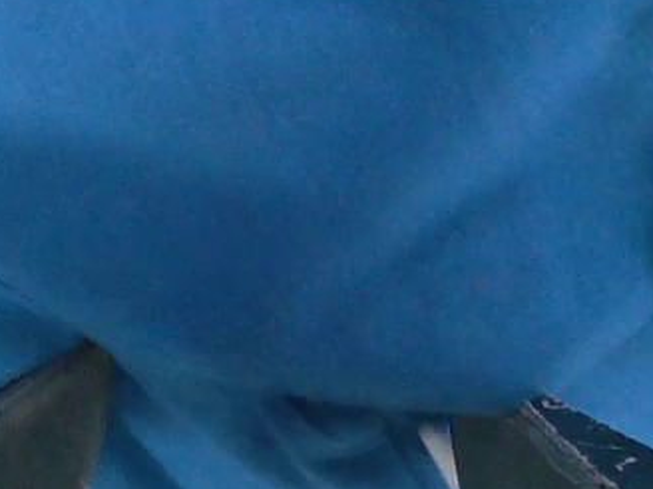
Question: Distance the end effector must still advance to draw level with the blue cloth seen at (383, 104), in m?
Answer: 0.018 m

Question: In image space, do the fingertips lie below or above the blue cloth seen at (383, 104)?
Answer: Below

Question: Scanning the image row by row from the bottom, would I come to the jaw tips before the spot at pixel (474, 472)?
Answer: No

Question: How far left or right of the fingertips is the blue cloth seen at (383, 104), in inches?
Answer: Right by 0.7 in

